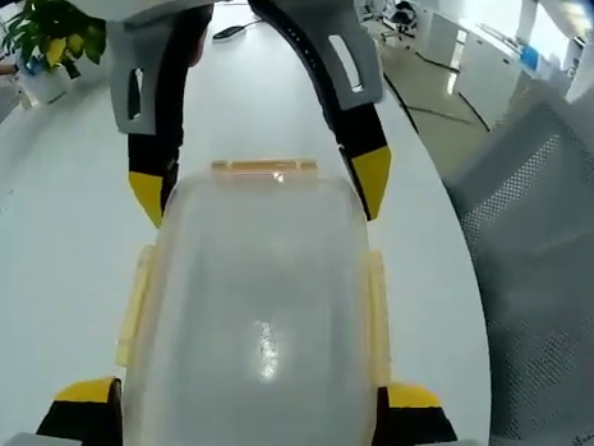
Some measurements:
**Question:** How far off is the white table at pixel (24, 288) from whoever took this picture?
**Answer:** Approx. 16.6 cm.

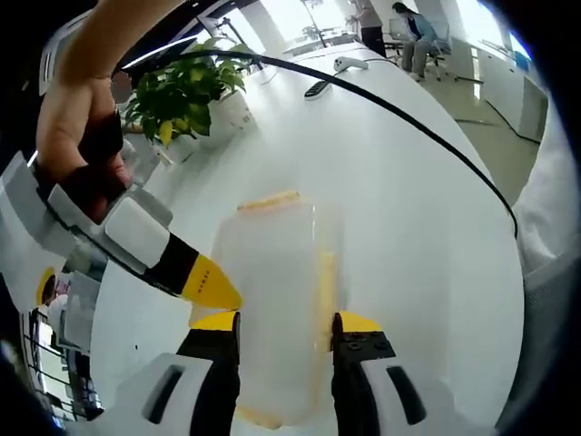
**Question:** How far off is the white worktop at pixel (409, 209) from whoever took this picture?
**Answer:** Approx. 17.9 cm.

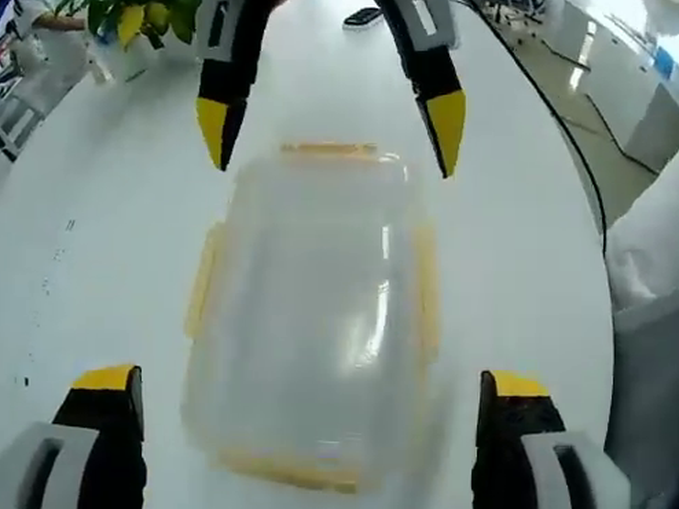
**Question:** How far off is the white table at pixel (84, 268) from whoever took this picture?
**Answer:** Approx. 22.3 cm.

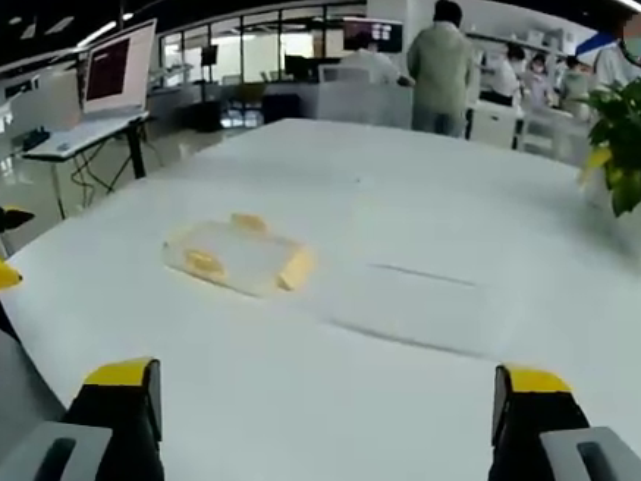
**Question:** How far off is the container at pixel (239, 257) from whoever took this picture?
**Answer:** Approx. 37.1 cm.

